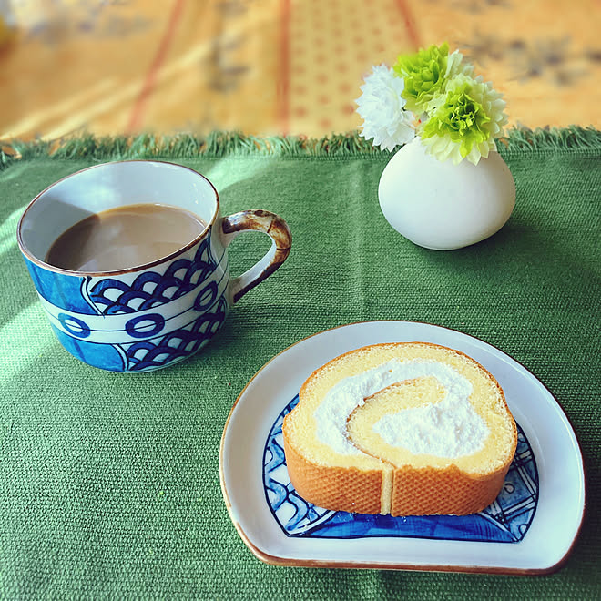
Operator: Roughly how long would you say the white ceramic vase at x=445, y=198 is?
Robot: About 7.3 cm
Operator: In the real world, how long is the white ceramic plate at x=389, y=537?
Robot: About 14.7 cm
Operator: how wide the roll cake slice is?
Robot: About 9.6 cm
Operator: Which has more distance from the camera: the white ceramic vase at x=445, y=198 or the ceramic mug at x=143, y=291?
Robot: The white ceramic vase
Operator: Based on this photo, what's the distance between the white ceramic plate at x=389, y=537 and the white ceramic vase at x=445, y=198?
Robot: About 19.5 cm
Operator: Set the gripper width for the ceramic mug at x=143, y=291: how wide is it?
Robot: About 9.7 cm
